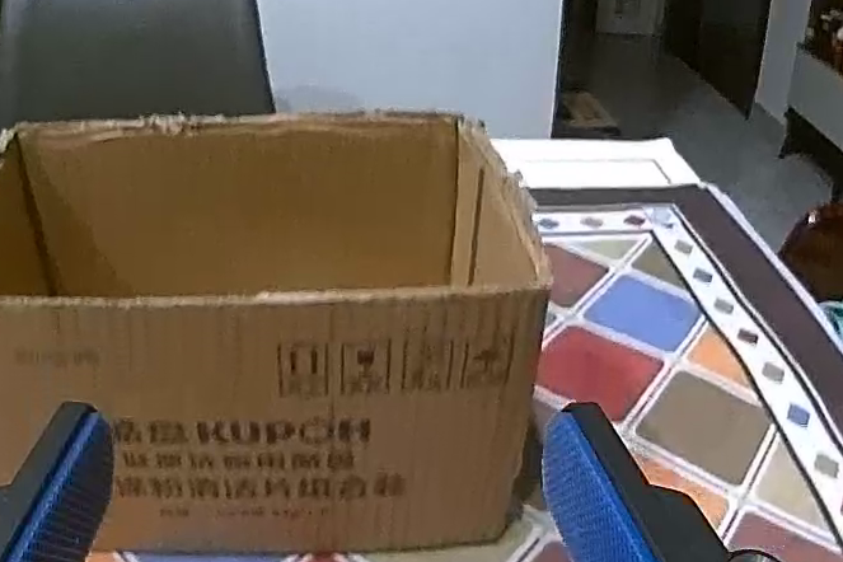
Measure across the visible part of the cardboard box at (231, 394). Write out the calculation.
Physical size ≈ 20.2 cm
Opposite edges: (228, 119), (233, 550)
Apparent size = √((233 - 228)² + (550 - 119)²) = 431 px
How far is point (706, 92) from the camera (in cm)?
286.4
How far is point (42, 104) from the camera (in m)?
1.053
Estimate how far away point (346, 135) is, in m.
0.382
